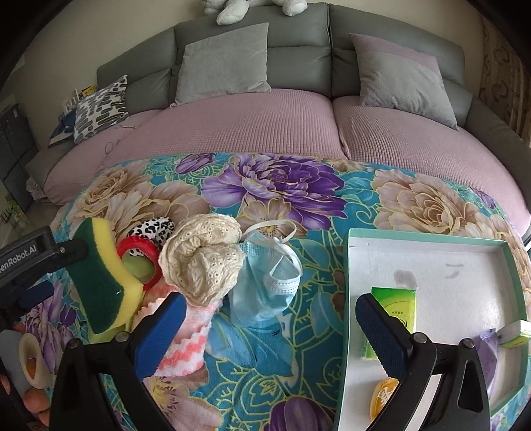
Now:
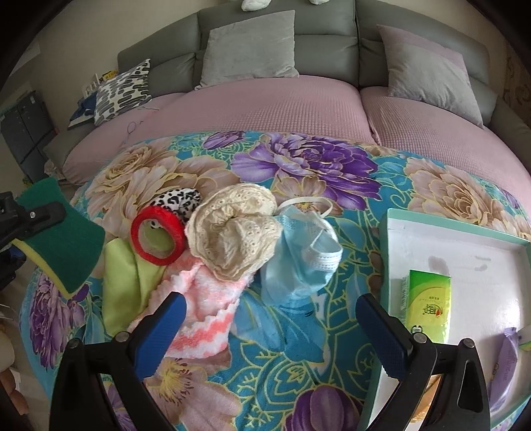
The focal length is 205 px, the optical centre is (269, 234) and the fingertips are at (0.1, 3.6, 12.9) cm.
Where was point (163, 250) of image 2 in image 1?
[142, 277]
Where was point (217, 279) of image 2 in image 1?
[190, 305]
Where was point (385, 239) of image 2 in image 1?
[347, 258]
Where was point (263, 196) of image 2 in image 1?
[227, 225]
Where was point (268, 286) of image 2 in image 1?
[235, 310]
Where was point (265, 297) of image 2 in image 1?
[234, 319]
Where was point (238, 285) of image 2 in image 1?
[209, 309]
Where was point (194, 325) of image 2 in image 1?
[172, 347]
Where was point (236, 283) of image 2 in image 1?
[206, 308]
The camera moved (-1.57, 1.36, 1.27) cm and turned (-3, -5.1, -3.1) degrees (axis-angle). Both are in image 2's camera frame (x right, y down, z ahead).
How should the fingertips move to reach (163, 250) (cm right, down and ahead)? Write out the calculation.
In image 1: (142, 277)
Lens distortion: too large to triangulate
Depth: about 17.9 cm
Right of the camera: about -10.2 cm
Down from the camera: about 1.5 cm
Offset = (right, down, depth) - fingertips = (-10.2, 1.5, 17.9) - (0.1, 3.6, 12.9) = (-10.3, -2.1, 5.0) cm
Would closing now pinch that exact spot? no
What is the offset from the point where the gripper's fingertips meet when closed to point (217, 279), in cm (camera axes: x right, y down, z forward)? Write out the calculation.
In image 1: (190, 305)
Lens distortion: too large to triangulate
Depth: about 15.4 cm
Right of the camera: about -4.1 cm
Down from the camera: about 3.6 cm
Offset = (right, down, depth) - fingertips = (-4.1, 3.6, 15.4) - (0.1, 3.6, 12.9) = (-4.2, 0.0, 2.5) cm
Would closing now pinch that exact spot? no
